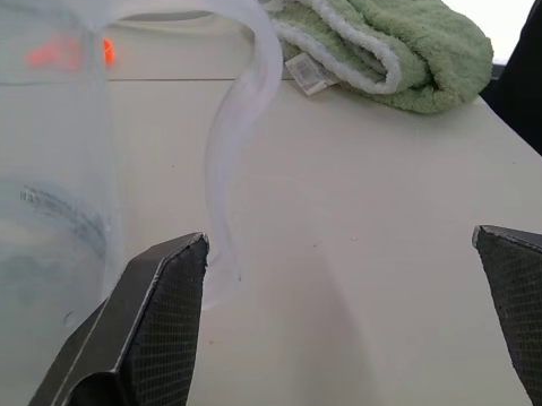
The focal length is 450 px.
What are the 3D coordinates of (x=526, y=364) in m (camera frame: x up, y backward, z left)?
(-0.029, -0.076, -0.045)

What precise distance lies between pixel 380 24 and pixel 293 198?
157 mm

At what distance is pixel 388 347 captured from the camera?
0.147 m

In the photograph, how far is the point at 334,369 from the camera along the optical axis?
13.8 cm

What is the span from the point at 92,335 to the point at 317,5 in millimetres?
274

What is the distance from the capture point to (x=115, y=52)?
0.761ft

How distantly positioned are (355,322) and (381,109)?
0.515 ft

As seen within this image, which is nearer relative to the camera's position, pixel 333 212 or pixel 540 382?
pixel 540 382

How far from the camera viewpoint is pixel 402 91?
0.262m

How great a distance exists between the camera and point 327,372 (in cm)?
13.6

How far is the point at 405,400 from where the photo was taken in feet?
0.441

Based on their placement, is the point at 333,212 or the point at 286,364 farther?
the point at 333,212

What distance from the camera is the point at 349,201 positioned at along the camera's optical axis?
200mm

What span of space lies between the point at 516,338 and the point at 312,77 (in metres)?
0.213

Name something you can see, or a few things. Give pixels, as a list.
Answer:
- clear plastic cup (16,174)

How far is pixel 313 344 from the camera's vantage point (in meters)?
0.143

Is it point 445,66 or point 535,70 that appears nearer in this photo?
point 445,66

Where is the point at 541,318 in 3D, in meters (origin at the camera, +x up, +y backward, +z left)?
(-0.019, -0.072, -0.045)
